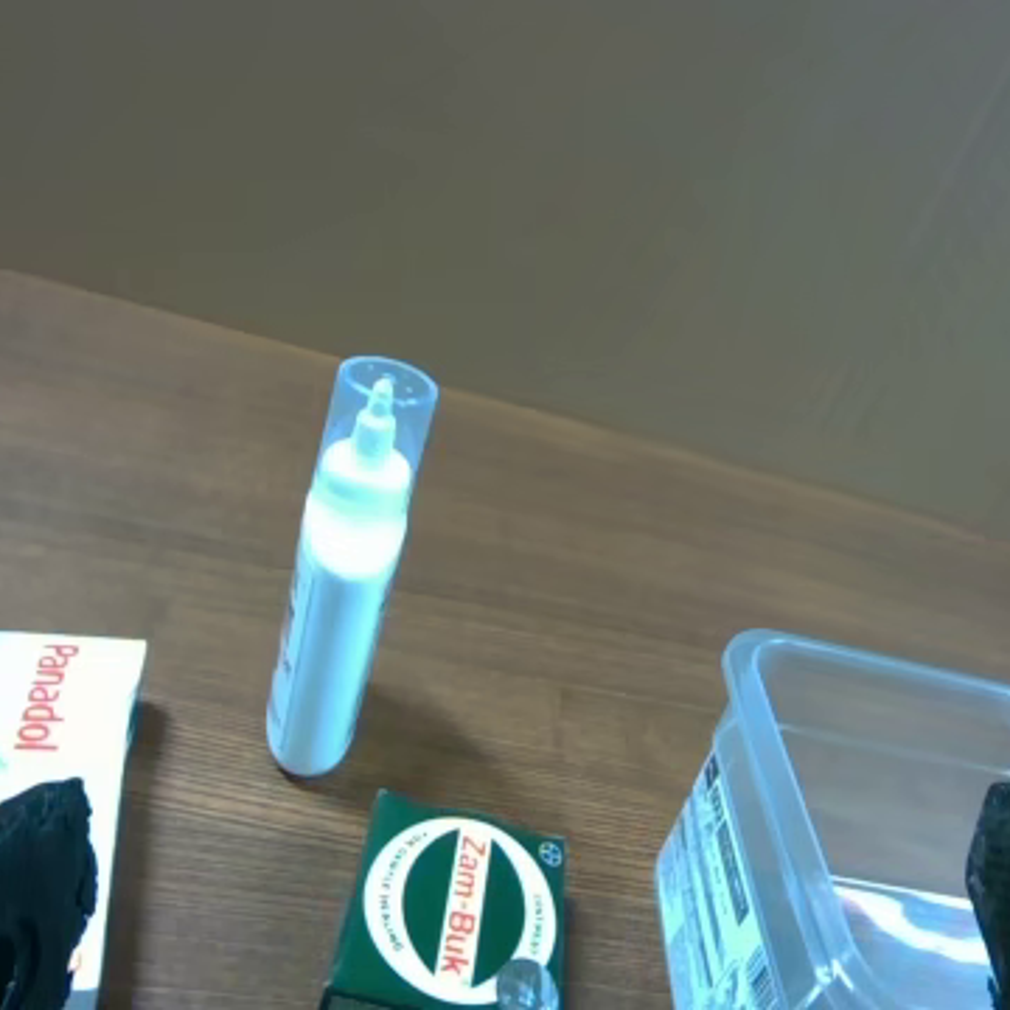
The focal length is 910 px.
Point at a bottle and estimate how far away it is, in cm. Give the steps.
Position in the image: (382, 402)
Edges: (299, 557), (391, 579)
Span in pixels = √((391 − 299)² + (579 − 557)²) = 95 px
Real span ≈ 2.8 cm
Distance = focal length × real span ÷ span in pixels = 910 × 2.8 ÷ 95 = 26.8 cm
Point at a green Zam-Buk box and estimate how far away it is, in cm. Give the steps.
Position in the image: (458, 899)
Edges: (352, 899), (561, 953)
Span in pixels = √((561 − 352)² + (953 − 899)²) = 216 px
Real span ≈ 5.9 cm
Distance = focal length × real span ÷ span in pixels = 910 × 5.9 ÷ 216 = 24.9 cm
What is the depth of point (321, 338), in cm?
60.0
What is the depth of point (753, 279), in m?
0.586
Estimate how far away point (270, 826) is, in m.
0.287
